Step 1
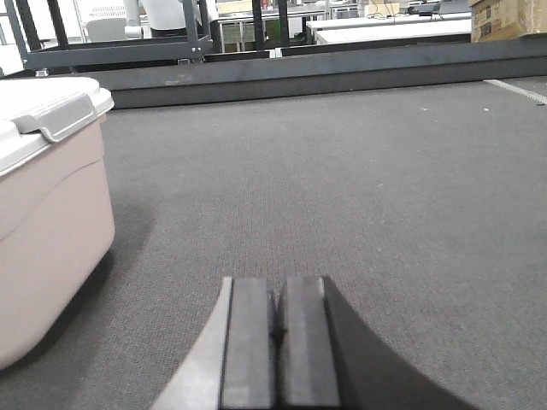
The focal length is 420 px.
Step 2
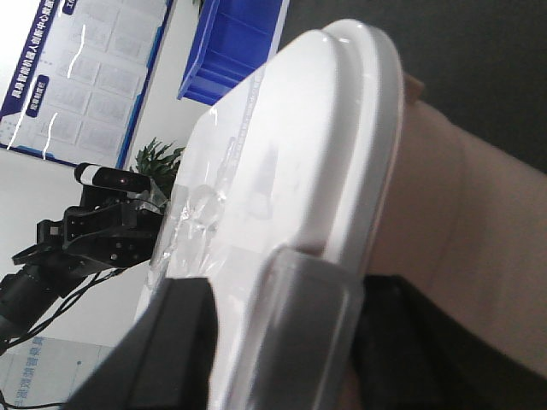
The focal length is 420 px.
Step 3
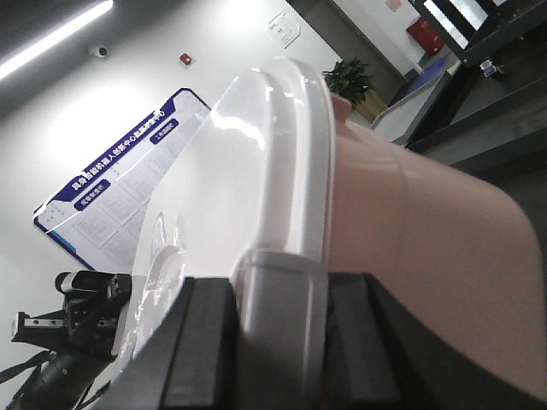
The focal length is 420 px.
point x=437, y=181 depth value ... 15.4 cm
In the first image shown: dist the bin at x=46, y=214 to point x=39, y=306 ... 6.2 cm
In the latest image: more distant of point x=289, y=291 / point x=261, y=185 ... point x=261, y=185
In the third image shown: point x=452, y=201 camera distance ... 15.2 cm
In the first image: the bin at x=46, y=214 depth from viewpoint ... 29.1 cm
